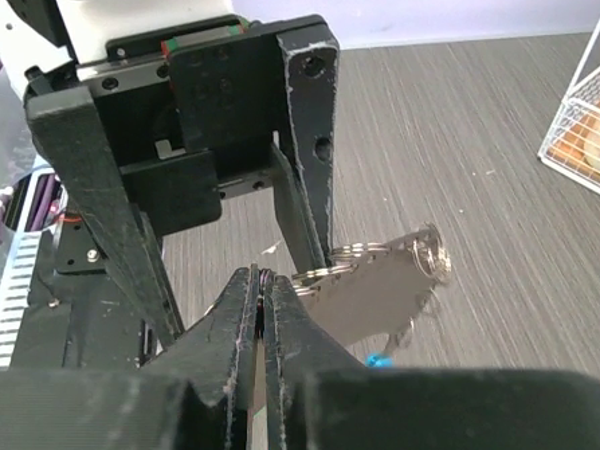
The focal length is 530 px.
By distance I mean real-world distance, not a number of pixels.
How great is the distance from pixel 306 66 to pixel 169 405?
0.161m

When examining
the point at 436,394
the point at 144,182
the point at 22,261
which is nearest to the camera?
the point at 436,394

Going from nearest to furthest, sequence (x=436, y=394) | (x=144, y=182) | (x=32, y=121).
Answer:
(x=436, y=394), (x=32, y=121), (x=144, y=182)

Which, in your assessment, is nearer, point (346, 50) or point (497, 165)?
point (497, 165)

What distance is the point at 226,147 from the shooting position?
22.0cm

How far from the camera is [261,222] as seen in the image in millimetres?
501

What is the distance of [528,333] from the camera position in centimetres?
43.2

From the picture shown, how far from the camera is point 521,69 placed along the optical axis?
0.670 m

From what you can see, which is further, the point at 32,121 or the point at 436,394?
the point at 32,121

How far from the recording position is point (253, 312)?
0.119 metres

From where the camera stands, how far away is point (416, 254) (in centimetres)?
21.1

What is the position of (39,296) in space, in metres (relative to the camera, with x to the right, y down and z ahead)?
(-0.223, 0.061, 0.437)

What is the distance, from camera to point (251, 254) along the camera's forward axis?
47.7cm

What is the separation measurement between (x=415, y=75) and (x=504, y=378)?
26.15 inches

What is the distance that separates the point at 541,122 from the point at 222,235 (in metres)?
0.383

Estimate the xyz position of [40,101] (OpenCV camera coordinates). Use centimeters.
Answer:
(-8.4, -4.0, 16.6)

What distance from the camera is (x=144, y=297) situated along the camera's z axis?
0.193 m

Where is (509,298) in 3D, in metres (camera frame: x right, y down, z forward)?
(0.176, 0.062, 0.452)

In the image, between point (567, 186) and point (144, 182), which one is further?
point (567, 186)

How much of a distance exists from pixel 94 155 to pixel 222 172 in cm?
7.1

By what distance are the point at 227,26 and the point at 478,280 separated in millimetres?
350

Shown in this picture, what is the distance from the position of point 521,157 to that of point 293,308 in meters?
0.516

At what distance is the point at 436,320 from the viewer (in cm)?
43.8
